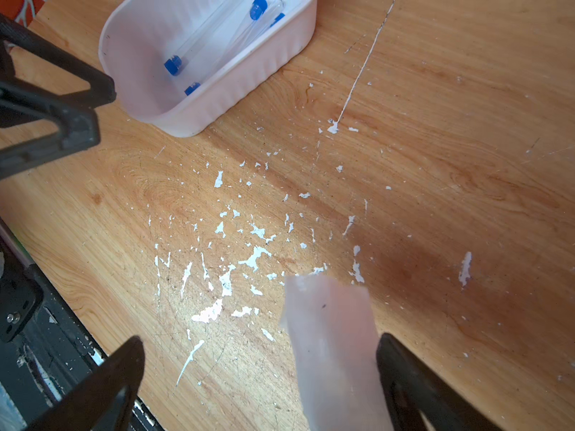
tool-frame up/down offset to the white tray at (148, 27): Up 14.4cm.
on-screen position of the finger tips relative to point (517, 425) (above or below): Above.
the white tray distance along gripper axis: 30.7cm.
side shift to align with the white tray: Left 14.7cm.
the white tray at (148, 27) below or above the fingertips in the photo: Above.
